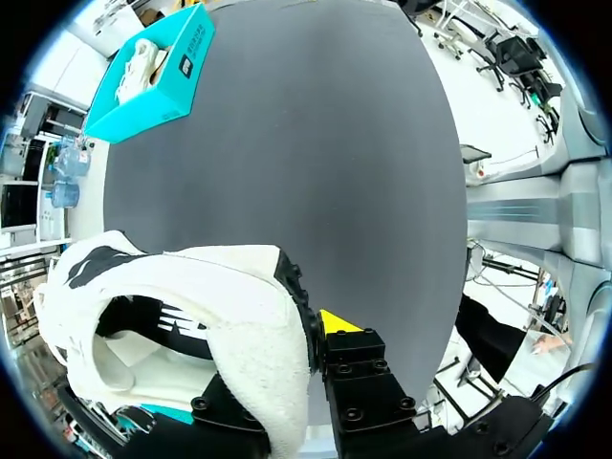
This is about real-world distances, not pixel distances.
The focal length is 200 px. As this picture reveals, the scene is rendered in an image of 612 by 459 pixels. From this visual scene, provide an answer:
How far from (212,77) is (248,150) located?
0.25 metres

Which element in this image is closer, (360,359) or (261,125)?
(360,359)

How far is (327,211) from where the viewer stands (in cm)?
37.4

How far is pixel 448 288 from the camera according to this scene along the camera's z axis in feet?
1.29

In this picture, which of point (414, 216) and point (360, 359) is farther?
point (414, 216)

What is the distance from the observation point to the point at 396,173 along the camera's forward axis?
1.215 ft

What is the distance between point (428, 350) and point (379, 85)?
0.69 meters

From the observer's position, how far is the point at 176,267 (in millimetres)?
75

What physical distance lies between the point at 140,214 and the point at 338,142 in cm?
48.0

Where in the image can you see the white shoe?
[221, 306]

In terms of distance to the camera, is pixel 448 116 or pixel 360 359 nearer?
pixel 360 359

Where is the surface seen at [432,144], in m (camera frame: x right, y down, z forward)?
(0.298, -0.208, 0.366)

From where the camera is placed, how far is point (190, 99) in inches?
13.30

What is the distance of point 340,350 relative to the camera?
0.07 m

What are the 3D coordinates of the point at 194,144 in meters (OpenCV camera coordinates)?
(-0.236, -0.192, 0.358)

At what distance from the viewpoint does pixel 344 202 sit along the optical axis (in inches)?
14.69

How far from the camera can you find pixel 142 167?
35.8 cm

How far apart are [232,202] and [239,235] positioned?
2.60 inches
